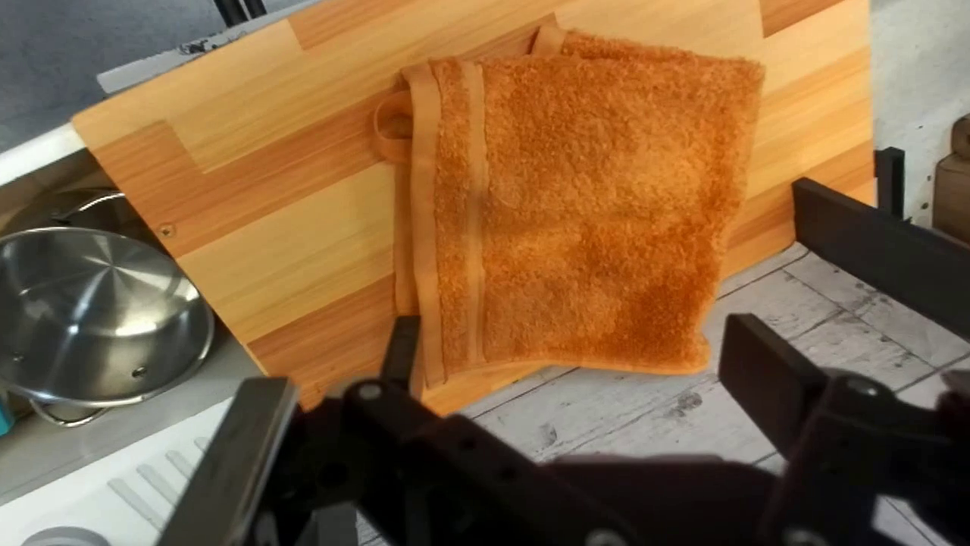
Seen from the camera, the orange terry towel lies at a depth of 29.1 cm.
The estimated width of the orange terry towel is 18.1 cm.
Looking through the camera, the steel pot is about 35.6 cm away.
